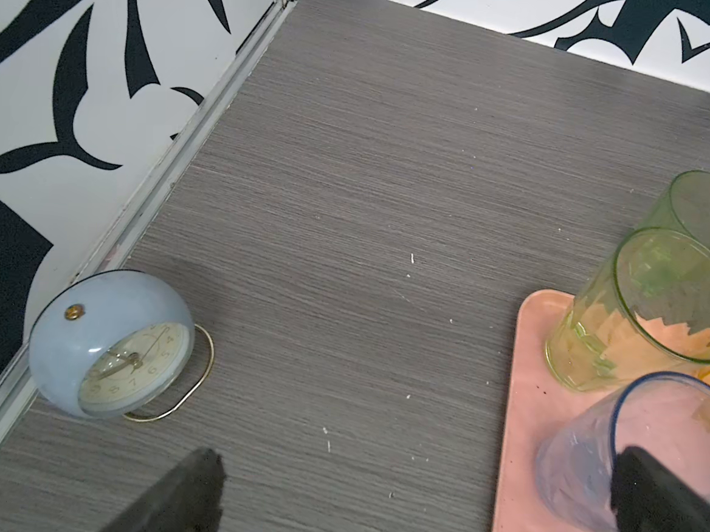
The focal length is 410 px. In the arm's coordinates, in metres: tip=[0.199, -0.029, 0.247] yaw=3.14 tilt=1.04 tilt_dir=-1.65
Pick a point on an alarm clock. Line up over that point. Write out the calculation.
Alarm clock: at (112, 333)
Where the gripper would land: (368, 506)
Gap right in the image ~ -0.161 m
Gap up in the image ~ 0.083 m
Image right, in the arm's axes = (cos(yaw), sin(yaw)) = (cos(3.14), sin(3.14)) = (-1.000, 0.002)
Image up, in the arm's axes = (-sin(yaw), cos(yaw)) = (-0.002, -1.000)
Move = gap right * image right + gap up * image up = -0.161 * (-1.000, 0.002) + 0.083 * (-0.002, -1.000) = (0.161, -0.083) m
Target = tip + move = (0.199, -0.029) + (0.161, -0.083) = (0.360, -0.112) m
Distance to move = sqrt(0.161**2 + (-0.083)**2) = 0.181 m
Lined up already (within 0.02 m)? 0.181 >= 0.02, so no
